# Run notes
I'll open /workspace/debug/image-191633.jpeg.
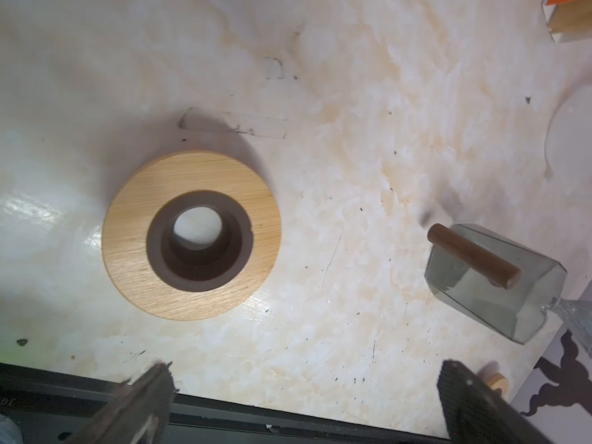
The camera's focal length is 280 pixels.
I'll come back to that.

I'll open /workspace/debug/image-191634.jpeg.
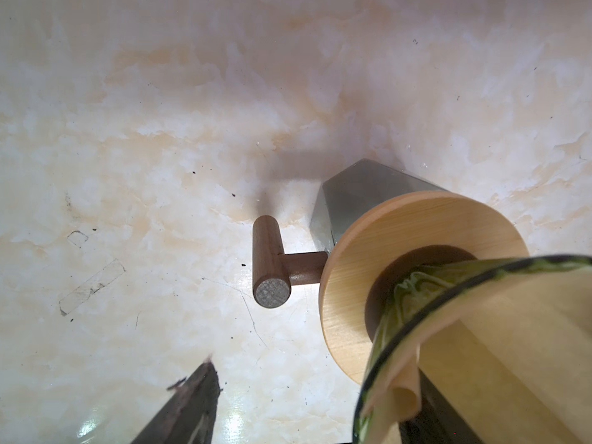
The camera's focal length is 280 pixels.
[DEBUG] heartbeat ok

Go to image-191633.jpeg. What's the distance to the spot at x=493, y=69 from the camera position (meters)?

0.267 m

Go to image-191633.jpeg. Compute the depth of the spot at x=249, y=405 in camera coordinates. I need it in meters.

0.264 m

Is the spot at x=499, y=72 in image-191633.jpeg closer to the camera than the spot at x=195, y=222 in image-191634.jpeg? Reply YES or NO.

NO

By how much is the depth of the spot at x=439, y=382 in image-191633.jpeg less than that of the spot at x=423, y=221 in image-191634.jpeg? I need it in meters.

0.021 m

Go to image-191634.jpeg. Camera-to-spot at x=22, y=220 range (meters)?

0.218 m

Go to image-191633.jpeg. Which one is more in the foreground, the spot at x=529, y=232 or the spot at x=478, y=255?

the spot at x=478, y=255

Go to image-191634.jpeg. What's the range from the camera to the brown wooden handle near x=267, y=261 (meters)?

0.146 m

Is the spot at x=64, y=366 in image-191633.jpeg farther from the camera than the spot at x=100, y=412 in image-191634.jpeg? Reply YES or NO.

NO

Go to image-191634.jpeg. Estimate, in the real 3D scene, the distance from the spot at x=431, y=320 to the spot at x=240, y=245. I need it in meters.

0.181 m

